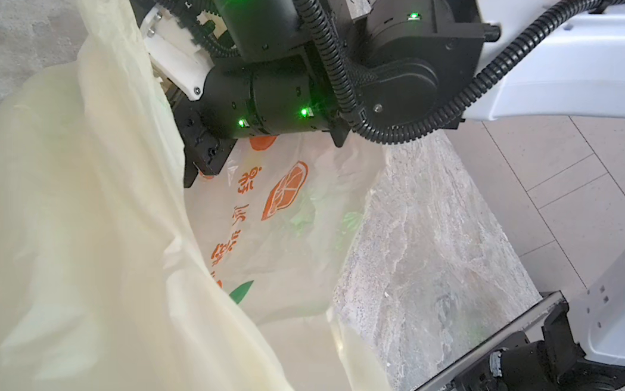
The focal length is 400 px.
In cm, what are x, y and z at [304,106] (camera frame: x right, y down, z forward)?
(-0.6, -5.1, 24.9)

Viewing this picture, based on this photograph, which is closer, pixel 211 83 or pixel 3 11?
pixel 211 83

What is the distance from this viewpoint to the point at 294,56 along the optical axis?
0.227 m

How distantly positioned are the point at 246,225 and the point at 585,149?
2.273ft

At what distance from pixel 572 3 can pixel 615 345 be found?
0.349m

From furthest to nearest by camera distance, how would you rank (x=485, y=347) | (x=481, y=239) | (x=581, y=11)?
1. (x=481, y=239)
2. (x=485, y=347)
3. (x=581, y=11)

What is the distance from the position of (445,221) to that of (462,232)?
0.039m

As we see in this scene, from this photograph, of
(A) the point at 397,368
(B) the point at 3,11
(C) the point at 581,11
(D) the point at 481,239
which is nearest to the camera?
(C) the point at 581,11

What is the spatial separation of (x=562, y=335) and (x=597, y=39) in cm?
37.0

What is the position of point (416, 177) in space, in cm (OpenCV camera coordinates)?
(16.9, -2.7, 69.0)

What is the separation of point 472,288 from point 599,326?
0.700 ft

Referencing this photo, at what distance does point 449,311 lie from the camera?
1.871 feet

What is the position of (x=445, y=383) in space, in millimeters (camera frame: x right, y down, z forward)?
(158, 213, 496)

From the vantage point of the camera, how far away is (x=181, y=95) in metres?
0.267

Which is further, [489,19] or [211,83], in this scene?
[211,83]

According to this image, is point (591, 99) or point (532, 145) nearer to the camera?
point (591, 99)

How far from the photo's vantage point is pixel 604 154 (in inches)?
28.50

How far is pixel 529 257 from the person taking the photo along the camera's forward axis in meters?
0.820

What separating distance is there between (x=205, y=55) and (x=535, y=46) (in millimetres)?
193

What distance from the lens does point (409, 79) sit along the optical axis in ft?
0.764

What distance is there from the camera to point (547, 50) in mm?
231

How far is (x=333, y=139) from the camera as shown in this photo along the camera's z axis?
263 mm

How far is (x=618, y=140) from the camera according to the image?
70.8cm
